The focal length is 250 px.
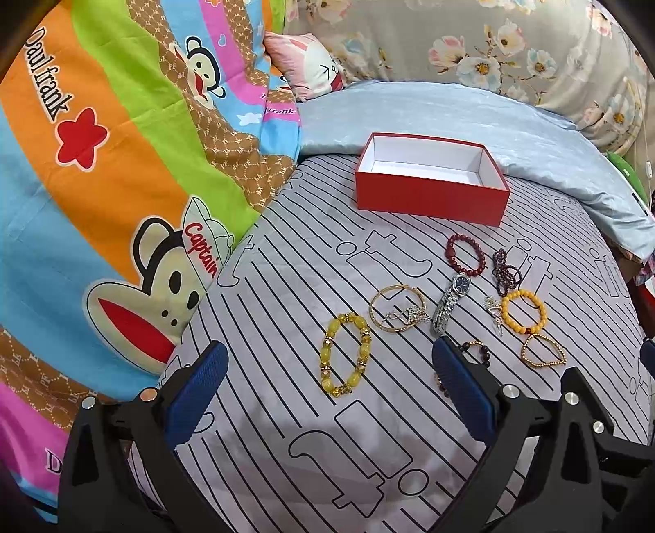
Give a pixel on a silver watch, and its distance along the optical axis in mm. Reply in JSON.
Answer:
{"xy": [449, 301], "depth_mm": 252}

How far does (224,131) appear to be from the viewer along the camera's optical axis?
427 mm

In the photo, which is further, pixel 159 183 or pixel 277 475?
pixel 159 183

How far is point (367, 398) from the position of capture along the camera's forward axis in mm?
202

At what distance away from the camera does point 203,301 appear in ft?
0.980

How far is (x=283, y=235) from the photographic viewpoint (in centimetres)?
35.9

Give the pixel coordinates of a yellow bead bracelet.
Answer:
[346, 360]

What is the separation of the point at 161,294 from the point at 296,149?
421 mm

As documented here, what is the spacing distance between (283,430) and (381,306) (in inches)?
6.37

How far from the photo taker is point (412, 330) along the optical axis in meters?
0.242

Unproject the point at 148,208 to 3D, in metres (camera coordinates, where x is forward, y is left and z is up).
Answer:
(0.226, 0.202, 0.065)

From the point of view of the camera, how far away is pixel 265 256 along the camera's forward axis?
334mm

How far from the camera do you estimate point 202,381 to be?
0.271 feet

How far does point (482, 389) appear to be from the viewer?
0.219 feet

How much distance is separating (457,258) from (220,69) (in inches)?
26.08

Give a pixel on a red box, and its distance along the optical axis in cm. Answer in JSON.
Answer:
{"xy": [430, 201], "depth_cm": 33.1}

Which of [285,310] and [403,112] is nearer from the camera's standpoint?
[285,310]

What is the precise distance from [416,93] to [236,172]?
2.793ft

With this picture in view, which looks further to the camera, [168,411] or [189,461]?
[189,461]

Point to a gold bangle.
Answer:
[395,314]

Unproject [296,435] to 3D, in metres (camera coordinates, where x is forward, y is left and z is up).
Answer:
(0.184, 0.027, -0.149)

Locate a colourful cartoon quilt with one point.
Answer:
[102, 185]
